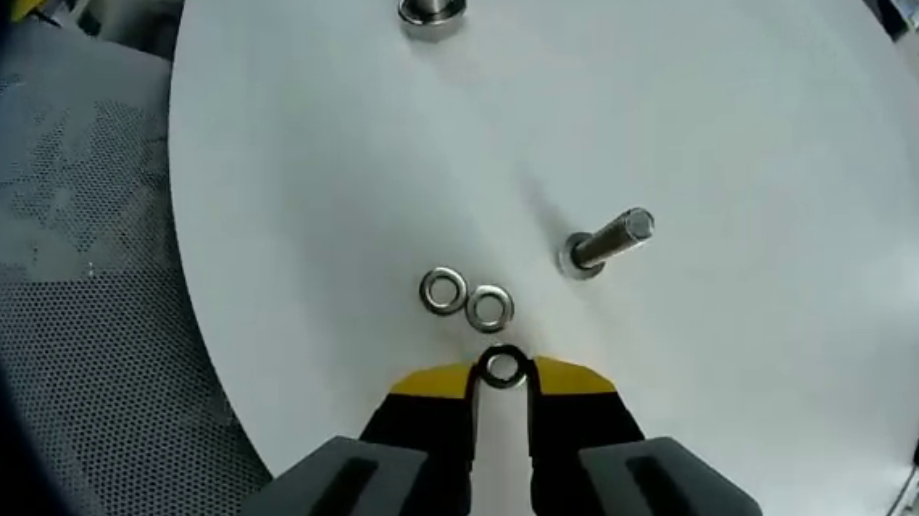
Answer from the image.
1. will need to grip the small washer @ x=439, y=274, how wide is it
Use cm.
Approx. 1.9cm
2. Tell me the distance from the viewpoint to the small washer @ x=439, y=274. Use cm.
Approx. 13.7cm
